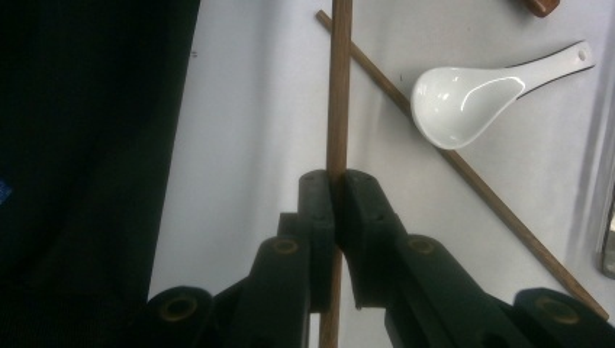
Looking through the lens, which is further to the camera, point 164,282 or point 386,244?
point 164,282

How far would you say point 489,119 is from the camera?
6.59 inches

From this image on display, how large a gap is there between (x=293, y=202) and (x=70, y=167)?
0.421 feet

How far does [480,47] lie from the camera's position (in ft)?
0.585

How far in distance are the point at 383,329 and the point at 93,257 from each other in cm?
18.1

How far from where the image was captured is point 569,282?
0.195m

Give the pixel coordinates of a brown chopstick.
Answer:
[338,87]

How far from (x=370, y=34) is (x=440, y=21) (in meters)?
0.042

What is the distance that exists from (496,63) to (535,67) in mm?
19

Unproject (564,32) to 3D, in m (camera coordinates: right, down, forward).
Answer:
(0.154, -0.085, 0.187)

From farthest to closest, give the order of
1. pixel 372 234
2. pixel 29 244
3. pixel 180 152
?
pixel 29 244
pixel 180 152
pixel 372 234

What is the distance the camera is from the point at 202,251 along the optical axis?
158 millimetres

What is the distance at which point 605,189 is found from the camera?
19.7 centimetres

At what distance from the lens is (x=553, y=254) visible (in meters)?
0.193

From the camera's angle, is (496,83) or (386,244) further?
(496,83)

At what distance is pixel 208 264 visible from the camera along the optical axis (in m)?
0.158

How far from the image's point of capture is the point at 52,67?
0.162m

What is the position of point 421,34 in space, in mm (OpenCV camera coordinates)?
(63, -77, 172)

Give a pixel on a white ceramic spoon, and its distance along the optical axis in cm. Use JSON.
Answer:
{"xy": [470, 93], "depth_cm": 16.6}
